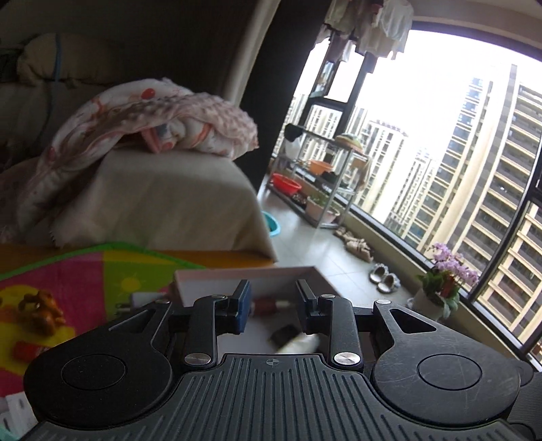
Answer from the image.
Q1. Please give distance of point x=314, y=326 from the play mat near x=85, y=271. I need it in centimetres. Tell me briefly.
A1. ~30.0 centimeters

Q2. What's the distance from my viewpoint to point x=314, y=326? I need it in centimetres. Tell me briefly.
A2. It's roughly 9.7 centimeters from the lens.

Q3. depth of point x=205, y=240
I need it in centimetres. Tell me briefly.
A3. 41.0 centimeters, roughly.

Q4. Compared with the play mat near x=85, y=271, is point x=313, y=136 farther from the camera?
A4. yes

Q5. closest to cam between point x=233, y=44 and point x=196, y=226? Tell me briefly.
A5. Looks like point x=196, y=226.

Q6. Tell me the distance from the viewpoint to point x=293, y=118. I need it in centimetres. Tell me briefly.
A6. 326.2 centimeters or so.

Q7. Estimate how far from the lens point x=232, y=65 is. I need it in centimetres. Tell me briefly.
A7. The depth is 59.3 centimeters.

